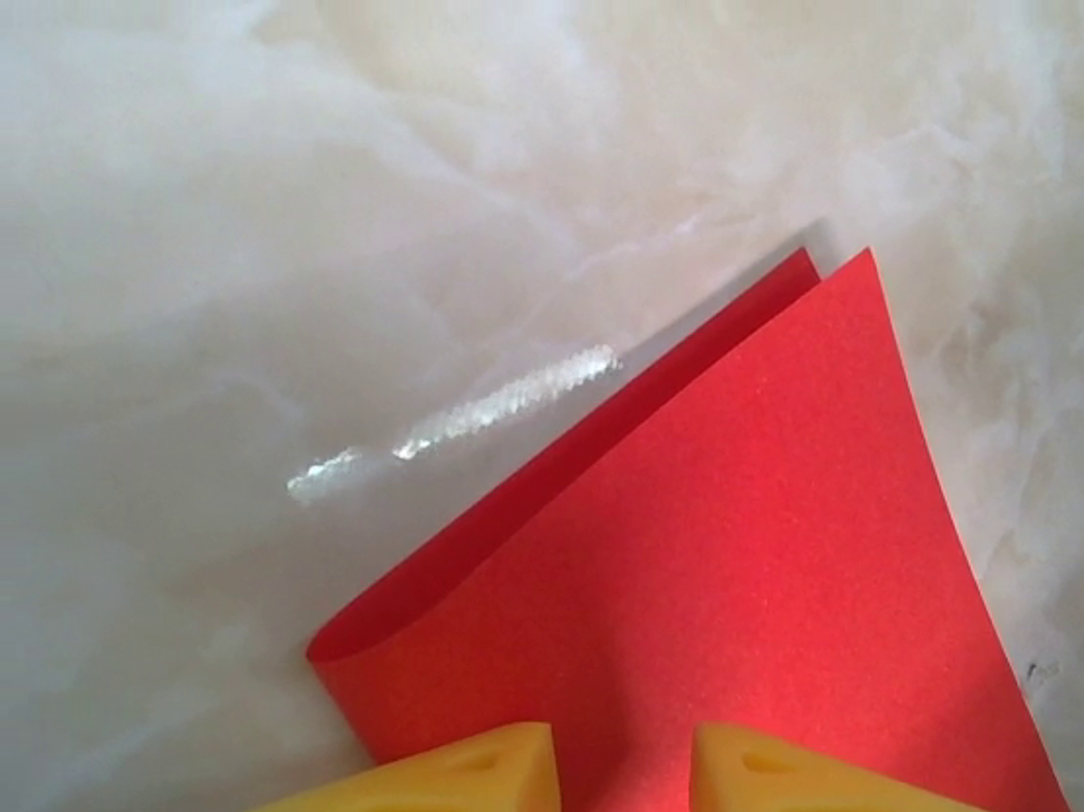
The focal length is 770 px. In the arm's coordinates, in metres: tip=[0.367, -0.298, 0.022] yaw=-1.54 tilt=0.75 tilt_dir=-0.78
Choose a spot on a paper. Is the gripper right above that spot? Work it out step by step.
Paper: at (742, 550)
Where the gripper would land: (591, 743)
Offset right in the image: about 0.025 m
Offset up in the image: about 0.024 m
Image right, in the arm's axes = (cos(yaw), sin(yaw)) = (cos(-1.54), sin(-1.54)) = (0.031, -1.000)
Image up, in the arm's axes = (-sin(yaw), cos(yaw)) = (1.000, 0.031)
Move = offset right * image right + offset up * image up = 0.025 * (0.031, -1.000) + 0.024 * (1.000, 0.031) = (0.025, -0.024) m
Goal = tip + move = (0.367, -0.298) + (0.025, -0.024) = (0.392, -0.322) m
Length of the move = sqrt(0.025^2 + (-0.024)^2) = 0.035 m
Lined up (within 0.02 m)? 0.035 >= 0.02, so no
